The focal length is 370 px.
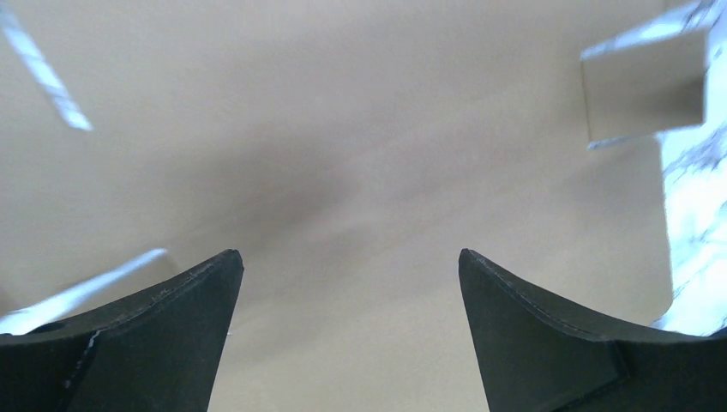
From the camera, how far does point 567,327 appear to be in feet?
0.24

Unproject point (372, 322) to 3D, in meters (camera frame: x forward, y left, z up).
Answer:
(0.231, -0.003, -0.070)

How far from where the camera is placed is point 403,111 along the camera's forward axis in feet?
0.65

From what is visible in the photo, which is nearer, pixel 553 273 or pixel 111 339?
pixel 111 339

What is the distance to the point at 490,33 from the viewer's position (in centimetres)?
20.1

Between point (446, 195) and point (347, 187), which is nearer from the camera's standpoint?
point (347, 187)

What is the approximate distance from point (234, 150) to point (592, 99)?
0.22 m

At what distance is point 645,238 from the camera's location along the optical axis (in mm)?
289

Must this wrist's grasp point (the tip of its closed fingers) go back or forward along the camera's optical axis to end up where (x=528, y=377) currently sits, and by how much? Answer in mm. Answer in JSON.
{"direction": "back", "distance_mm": 61}

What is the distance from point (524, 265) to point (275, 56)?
0.674ft

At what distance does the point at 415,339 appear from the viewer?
246 mm

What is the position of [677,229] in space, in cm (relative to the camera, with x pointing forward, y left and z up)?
(30.0, -25.4, -1.6)

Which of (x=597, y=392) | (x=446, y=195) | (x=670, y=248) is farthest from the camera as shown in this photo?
(x=670, y=248)

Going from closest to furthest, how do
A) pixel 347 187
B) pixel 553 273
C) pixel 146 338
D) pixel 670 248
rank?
pixel 146 338, pixel 347 187, pixel 553 273, pixel 670 248

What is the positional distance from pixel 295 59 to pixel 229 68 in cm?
3.0

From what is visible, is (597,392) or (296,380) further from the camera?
(296,380)

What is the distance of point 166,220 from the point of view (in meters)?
0.18

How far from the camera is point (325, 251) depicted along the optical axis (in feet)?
0.68

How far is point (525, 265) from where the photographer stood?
0.843 ft

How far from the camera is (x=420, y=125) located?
0.20m

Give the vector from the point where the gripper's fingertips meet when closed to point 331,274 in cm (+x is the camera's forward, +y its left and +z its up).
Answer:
(6.4, 1.3, -1.8)

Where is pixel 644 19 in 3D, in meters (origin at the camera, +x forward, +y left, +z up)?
(0.230, -0.174, 0.119)

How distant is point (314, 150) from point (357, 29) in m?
0.06

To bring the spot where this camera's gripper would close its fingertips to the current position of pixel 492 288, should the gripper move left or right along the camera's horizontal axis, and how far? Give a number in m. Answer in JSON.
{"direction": "right", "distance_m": 0.045}

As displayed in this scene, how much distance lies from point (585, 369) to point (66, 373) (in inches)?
3.53

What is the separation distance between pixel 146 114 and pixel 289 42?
71mm

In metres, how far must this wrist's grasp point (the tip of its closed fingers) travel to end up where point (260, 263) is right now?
0.07
